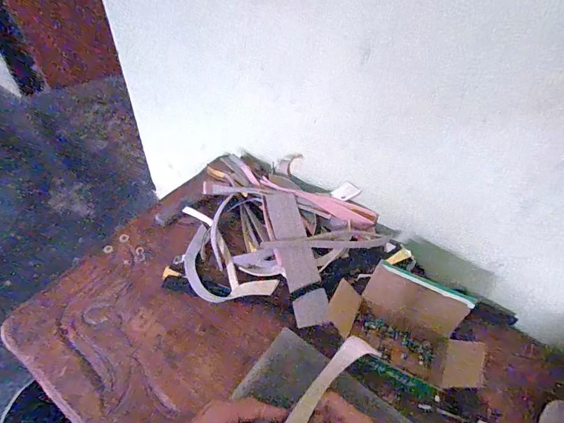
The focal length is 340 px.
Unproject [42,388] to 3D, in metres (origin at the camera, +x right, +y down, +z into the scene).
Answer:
(-0.283, 0.209, 0.393)

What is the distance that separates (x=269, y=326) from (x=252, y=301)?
0.042m

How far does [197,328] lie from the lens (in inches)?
18.00

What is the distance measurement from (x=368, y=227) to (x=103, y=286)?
1.352 ft

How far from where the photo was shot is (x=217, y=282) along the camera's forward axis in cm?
48.9

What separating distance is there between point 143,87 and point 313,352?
2.144ft

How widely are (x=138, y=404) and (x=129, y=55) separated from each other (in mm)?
659

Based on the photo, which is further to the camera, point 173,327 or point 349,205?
point 349,205

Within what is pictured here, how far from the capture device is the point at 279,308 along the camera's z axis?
46.1 centimetres

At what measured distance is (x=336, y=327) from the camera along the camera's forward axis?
0.459 m

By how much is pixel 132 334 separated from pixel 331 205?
34.7 cm

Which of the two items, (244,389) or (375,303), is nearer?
(244,389)

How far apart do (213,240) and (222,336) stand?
0.145m

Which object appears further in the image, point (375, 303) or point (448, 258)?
point (448, 258)

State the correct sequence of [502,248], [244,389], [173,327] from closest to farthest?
[244,389] → [173,327] → [502,248]

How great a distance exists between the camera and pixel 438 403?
43.3cm

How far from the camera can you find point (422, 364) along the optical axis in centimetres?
45.8

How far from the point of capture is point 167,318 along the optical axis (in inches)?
18.23

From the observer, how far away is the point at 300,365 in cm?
43.9

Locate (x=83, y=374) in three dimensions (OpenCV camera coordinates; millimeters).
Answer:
(-243, 199, 411)

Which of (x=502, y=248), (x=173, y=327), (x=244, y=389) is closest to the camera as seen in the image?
(x=244, y=389)

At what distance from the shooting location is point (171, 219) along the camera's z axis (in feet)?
1.808

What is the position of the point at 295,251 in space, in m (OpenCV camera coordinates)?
(0.020, 0.060, 0.509)
